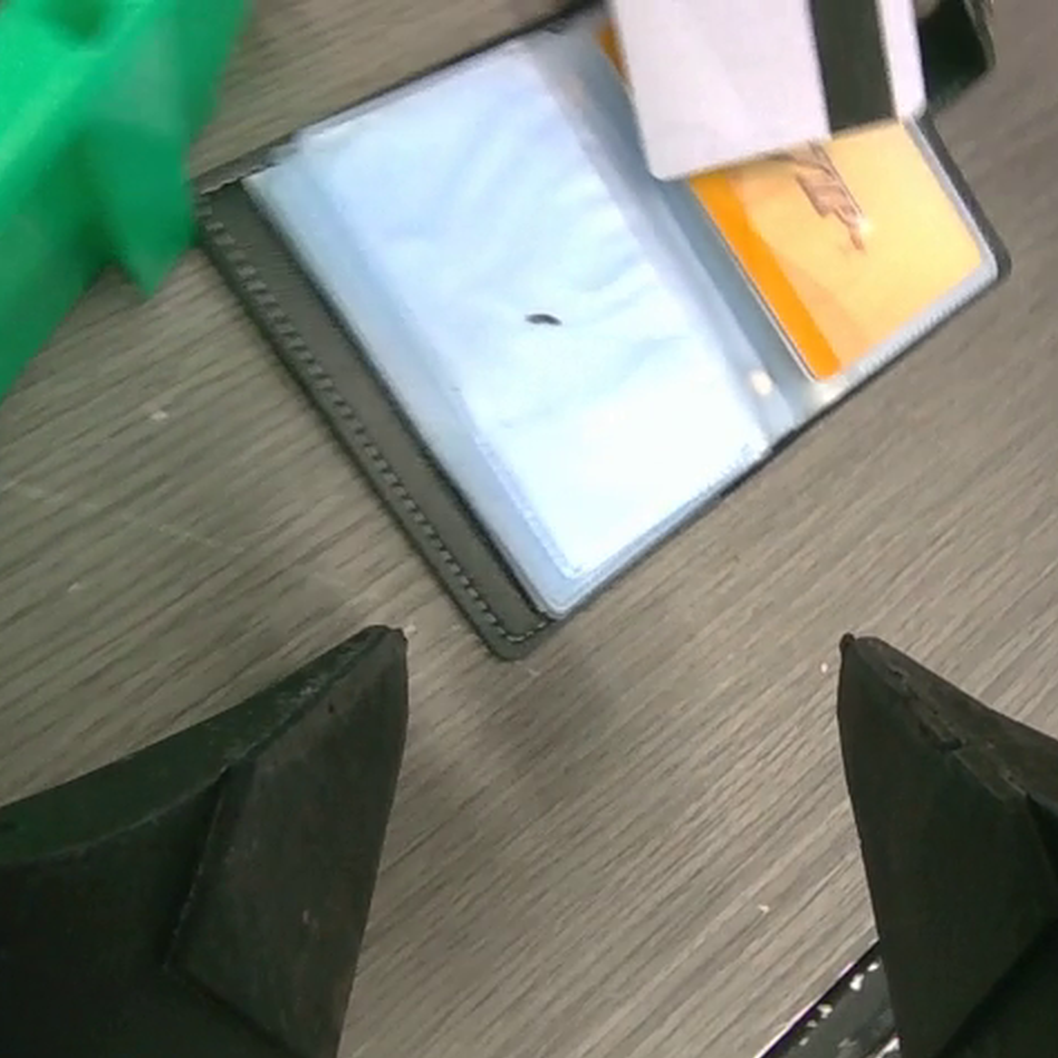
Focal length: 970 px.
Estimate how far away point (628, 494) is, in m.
0.191
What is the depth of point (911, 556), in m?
0.226
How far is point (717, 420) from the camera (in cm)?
19.8
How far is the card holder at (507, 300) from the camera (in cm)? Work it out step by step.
True span ≈ 9.7 cm
Opposite edges: (468, 59), (761, 461)
Span in the image = sqrt((761 - 468)^2 + (461 - 59)^2) = 497 px
Distance = focal length * true span / span in the image = 970 * 9.7 / 497 = 18.9 cm
